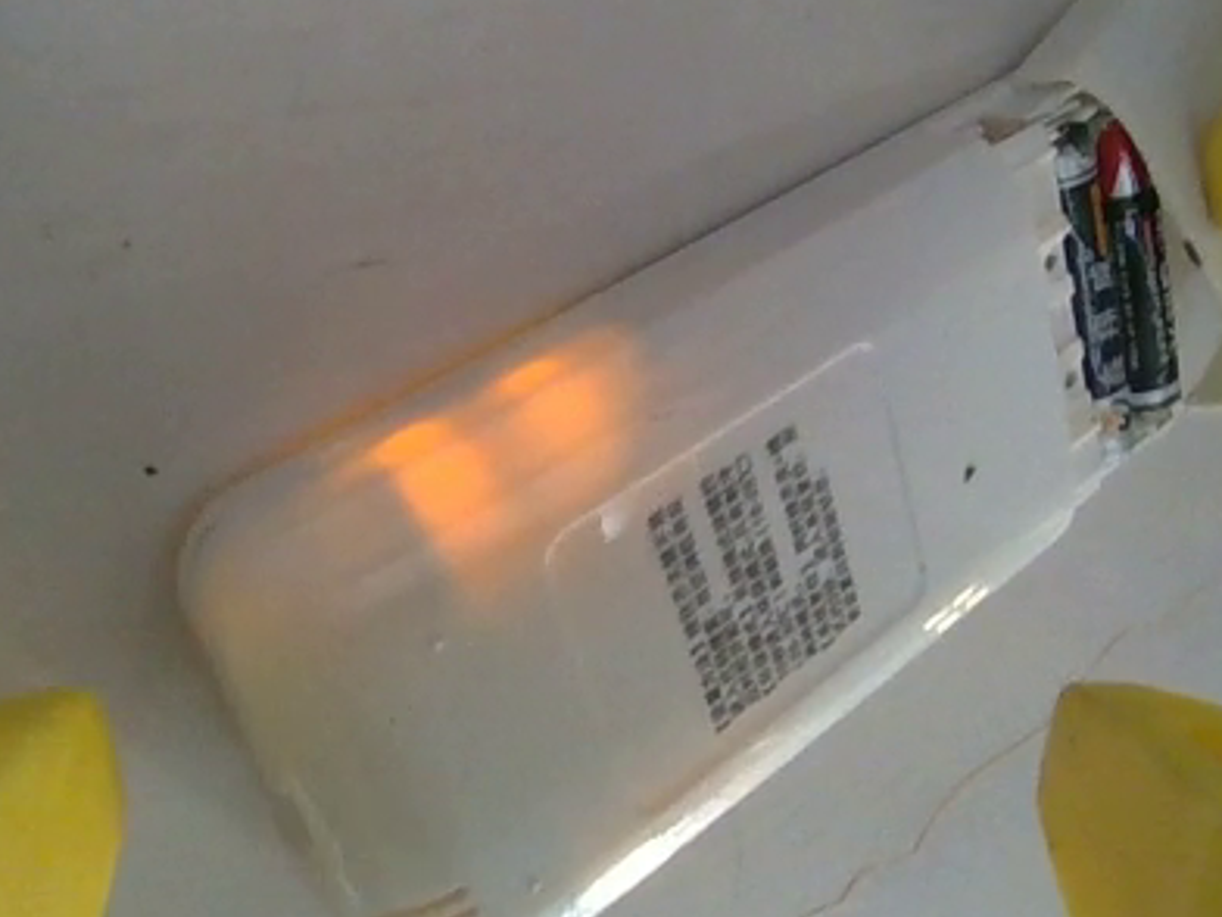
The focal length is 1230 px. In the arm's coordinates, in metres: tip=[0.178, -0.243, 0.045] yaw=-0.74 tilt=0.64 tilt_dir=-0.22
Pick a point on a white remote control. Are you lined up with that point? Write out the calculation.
White remote control: at (621, 575)
Spot straight below the gripper: (492, 680)
Offset right in the picture ≈ 0.014 m
Offset up in the picture ≈ 0.007 m
Picture right, in the arm's axes = (cos(yaw), sin(yaw)) = (cos(-0.74), sin(-0.74)) = (0.738, -0.674)
Picture up, in the arm's axes = (-sin(yaw), cos(yaw)) = (0.674, 0.738)
Move = offset right × picture right + offset up × picture up = 0.014 × (0.738, -0.674) + 0.007 × (0.674, 0.738) = (0.015, -0.004) m
Goal = tip + move = (0.178, -0.243) + (0.015, -0.004) = (0.193, -0.247) m
Length of the move = √(0.015² + (-0.004)²) = 0.016 m
Lined up (within 0.02 m)? 0.016 < 0.02, so yes
